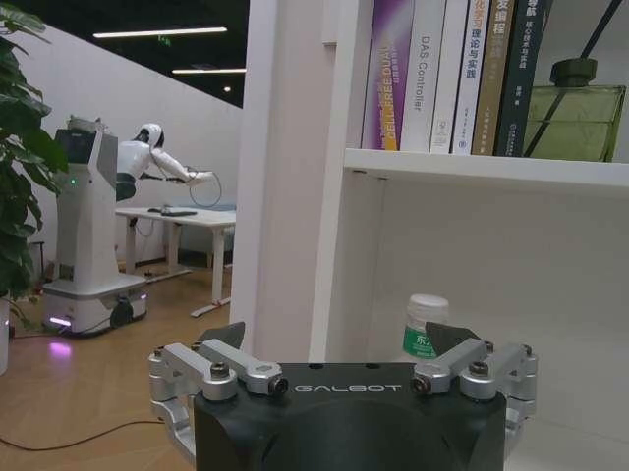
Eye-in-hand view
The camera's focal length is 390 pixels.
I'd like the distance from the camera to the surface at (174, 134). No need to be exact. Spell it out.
Four hundred forty-seven centimetres.

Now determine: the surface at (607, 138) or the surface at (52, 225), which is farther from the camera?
The surface at (52, 225).

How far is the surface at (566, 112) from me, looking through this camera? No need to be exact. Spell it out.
Forty centimetres.

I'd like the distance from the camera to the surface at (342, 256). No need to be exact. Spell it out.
Forty-one centimetres.

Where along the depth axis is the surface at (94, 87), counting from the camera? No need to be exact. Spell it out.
Three hundred fifty-seven centimetres.

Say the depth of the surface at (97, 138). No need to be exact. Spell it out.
Two hundred twenty-six centimetres.

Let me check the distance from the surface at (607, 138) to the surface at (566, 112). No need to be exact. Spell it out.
Five centimetres.

